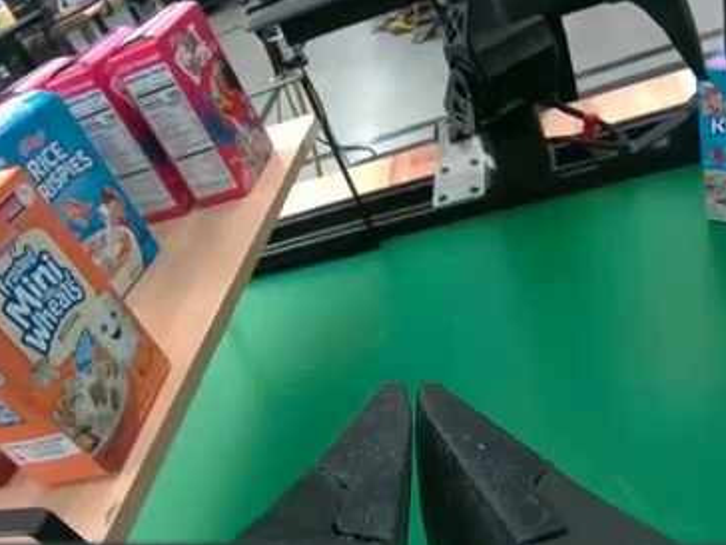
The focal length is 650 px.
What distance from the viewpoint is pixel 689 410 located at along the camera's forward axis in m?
0.368

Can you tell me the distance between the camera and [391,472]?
0.235 feet

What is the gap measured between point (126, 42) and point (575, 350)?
0.358 metres

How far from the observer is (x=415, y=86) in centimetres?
331.0

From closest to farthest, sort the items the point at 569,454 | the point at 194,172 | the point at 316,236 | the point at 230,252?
the point at 569,454
the point at 230,252
the point at 194,172
the point at 316,236

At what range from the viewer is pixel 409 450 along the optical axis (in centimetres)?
8.0

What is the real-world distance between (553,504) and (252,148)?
1.465 feet

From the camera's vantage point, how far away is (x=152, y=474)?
286mm

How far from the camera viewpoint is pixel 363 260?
2.044 feet

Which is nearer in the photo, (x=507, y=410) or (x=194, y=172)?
(x=507, y=410)

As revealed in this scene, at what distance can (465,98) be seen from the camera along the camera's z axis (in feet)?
1.790

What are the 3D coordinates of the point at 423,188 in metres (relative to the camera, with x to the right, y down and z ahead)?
(0.060, -0.083, 0.652)

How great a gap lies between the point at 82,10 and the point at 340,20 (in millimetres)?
3569

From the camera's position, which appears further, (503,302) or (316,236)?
(316,236)

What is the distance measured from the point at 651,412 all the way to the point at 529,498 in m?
0.349

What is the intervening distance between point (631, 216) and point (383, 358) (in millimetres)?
229

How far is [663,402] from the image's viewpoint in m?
0.378

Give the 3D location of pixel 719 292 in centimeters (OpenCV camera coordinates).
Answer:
(23.5, 1.3, 42.7)

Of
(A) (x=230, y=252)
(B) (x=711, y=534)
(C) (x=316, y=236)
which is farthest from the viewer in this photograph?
(C) (x=316, y=236)

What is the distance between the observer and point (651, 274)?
464 millimetres

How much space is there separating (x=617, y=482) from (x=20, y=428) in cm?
29.8

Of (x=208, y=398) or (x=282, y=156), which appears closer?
(x=282, y=156)

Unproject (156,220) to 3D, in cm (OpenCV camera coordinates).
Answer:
(-15.6, -3.9, 48.7)
